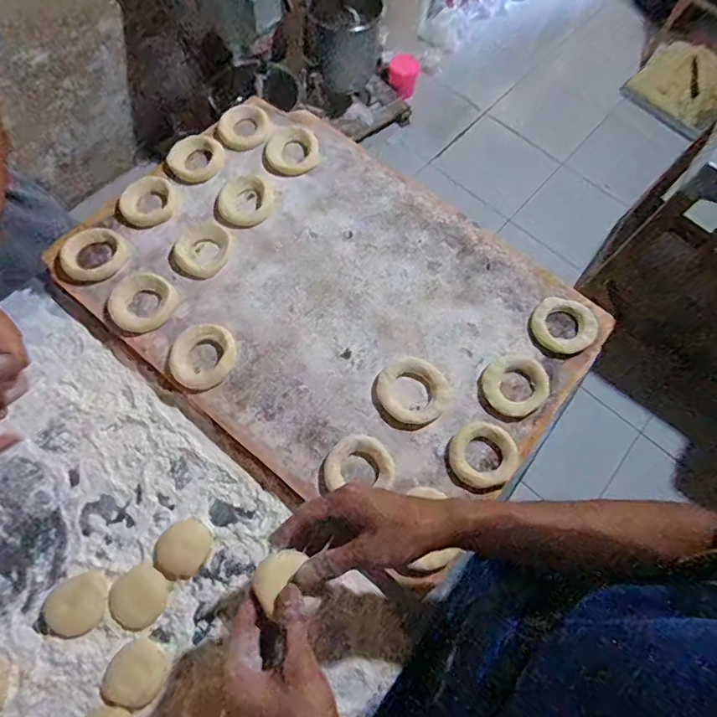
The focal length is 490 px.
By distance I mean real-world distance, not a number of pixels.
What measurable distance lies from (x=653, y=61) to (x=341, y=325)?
2.428 meters

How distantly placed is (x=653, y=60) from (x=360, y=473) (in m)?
2.551

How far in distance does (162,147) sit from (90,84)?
0.890 ft

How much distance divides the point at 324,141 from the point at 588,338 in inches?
17.84

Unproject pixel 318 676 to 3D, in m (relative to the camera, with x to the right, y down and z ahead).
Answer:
(-0.030, 0.237, 0.361)

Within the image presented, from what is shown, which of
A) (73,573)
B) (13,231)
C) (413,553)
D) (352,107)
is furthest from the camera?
(352,107)

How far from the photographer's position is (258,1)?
1.276 meters

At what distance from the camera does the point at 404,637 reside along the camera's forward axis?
19.66 inches

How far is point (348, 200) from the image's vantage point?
0.672 meters

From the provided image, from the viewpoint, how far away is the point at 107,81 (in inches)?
58.96

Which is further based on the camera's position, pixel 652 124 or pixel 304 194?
pixel 652 124

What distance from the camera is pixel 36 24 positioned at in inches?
51.87

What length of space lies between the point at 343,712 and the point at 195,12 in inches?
65.40

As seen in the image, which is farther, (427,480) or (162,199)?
(162,199)

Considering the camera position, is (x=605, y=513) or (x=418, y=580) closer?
(x=605, y=513)

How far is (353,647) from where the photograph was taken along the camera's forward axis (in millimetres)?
492

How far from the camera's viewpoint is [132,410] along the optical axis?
0.560 metres

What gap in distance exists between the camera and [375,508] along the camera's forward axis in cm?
40.5

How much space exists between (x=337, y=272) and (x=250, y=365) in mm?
164

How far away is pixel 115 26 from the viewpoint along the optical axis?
1436mm

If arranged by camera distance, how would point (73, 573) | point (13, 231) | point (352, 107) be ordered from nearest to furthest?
point (73, 573), point (13, 231), point (352, 107)

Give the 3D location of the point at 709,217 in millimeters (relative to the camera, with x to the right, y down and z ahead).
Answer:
(801, -322, 1108)

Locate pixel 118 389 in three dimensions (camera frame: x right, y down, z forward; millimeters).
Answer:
(-282, 37, 569)
